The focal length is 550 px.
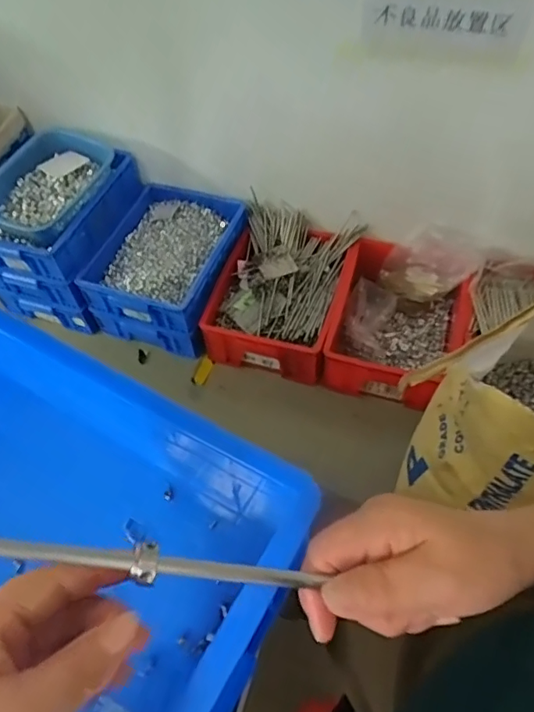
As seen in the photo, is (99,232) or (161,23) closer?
(161,23)

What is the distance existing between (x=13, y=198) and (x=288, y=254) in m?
0.76

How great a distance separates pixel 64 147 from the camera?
1.58 metres

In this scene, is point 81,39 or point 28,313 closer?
point 81,39

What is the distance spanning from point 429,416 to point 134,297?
778 millimetres

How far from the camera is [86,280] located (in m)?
1.42

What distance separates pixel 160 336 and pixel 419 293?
701mm

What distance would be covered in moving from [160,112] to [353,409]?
987mm

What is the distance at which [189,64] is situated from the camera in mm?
1318

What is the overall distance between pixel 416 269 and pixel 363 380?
403mm

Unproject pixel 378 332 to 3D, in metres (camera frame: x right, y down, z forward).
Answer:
(0.304, -0.063, 1.496)

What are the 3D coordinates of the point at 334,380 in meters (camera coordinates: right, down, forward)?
(0.170, 0.062, 1.378)

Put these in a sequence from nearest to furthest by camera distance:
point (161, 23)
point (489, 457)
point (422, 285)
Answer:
1. point (489, 457)
2. point (161, 23)
3. point (422, 285)

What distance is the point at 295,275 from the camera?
1443 millimetres

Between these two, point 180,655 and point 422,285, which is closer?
point 180,655

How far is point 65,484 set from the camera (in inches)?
16.79

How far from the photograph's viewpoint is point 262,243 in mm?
1650

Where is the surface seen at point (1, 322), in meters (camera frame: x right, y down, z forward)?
(-0.201, -0.025, 0.415)

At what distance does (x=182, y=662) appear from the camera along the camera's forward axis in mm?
363

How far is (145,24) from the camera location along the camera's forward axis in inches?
51.22

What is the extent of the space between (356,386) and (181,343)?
0.47 metres

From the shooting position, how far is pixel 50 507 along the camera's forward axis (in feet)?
1.38

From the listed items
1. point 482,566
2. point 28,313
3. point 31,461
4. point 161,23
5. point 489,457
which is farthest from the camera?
point 28,313
